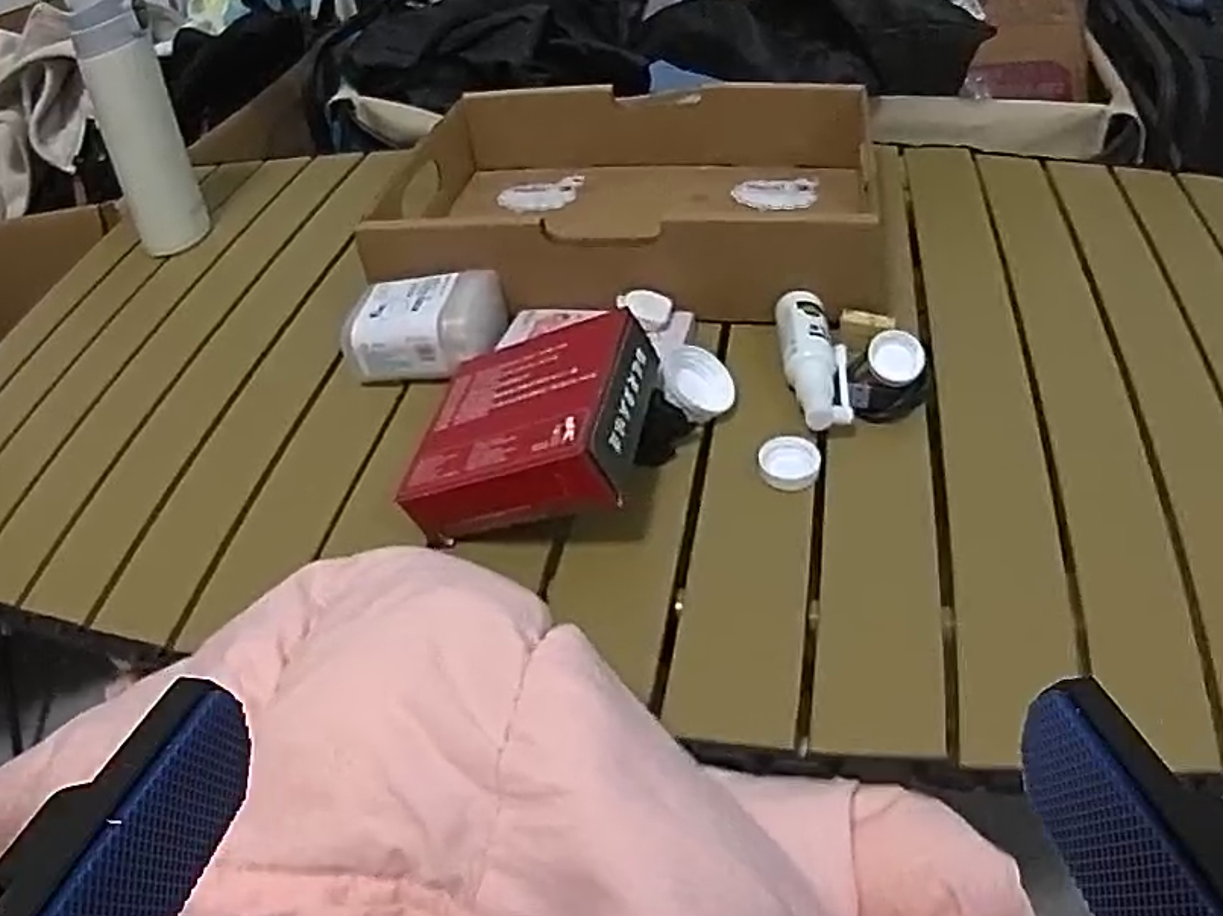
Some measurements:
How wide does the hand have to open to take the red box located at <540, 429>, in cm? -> Somewhere near 11.1 centimeters.
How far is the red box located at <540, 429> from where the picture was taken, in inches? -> Roughly 15.5 inches.
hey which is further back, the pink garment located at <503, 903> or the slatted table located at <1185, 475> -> The more distant is the slatted table.
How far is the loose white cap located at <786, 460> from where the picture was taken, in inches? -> It's about 17.4 inches away.
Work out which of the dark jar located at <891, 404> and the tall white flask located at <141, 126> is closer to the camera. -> Should be the dark jar.
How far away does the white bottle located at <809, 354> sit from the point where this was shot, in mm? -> The white bottle located at <809, 354> sits about 471 millimeters away.
